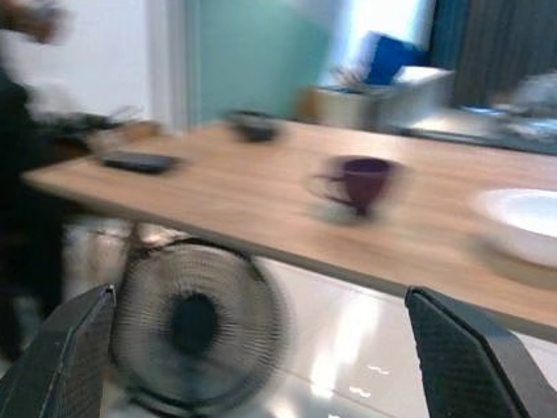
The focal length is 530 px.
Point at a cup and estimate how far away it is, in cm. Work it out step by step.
Location: (355, 182)
Edge pixels: (329, 165), (384, 193)
Size in the image = sqrt((384 - 329)^2 + (193 - 165)^2) = 62 px
True size: about 8.4 cm
Distance = focal length * true size / size in the image = 530 * 8.4 / 62 = 71.8 cm
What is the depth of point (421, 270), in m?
0.55
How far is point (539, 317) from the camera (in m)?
0.47
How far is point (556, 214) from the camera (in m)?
0.64
